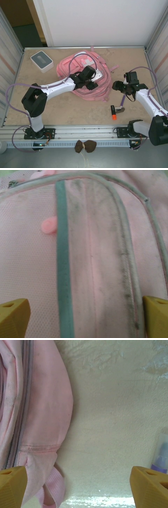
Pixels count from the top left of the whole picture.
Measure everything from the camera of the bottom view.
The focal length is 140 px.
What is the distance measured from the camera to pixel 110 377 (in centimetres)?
17.5

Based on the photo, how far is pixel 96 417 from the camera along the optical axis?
7.11 inches

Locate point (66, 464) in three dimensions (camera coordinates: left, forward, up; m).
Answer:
(0.025, 0.194, -0.057)

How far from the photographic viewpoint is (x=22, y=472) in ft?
0.284

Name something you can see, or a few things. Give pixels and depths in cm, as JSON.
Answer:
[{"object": "tube", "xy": [164, 451], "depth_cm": 15.6}]

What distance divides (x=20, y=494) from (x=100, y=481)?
11.6cm

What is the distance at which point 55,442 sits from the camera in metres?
0.167

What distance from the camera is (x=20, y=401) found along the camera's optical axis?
129 mm

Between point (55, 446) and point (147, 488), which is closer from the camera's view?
point (147, 488)

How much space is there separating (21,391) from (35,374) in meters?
0.031

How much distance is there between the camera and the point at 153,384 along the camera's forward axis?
0.160m

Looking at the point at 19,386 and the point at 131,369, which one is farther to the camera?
the point at 131,369

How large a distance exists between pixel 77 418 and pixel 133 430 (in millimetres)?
73

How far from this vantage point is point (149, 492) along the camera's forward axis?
7.2cm

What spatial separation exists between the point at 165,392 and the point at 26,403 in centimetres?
15.1

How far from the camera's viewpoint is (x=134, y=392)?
6.54 inches

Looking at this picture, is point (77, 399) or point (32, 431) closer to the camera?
point (32, 431)

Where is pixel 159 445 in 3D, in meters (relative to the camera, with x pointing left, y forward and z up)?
(-0.085, 0.158, -0.025)
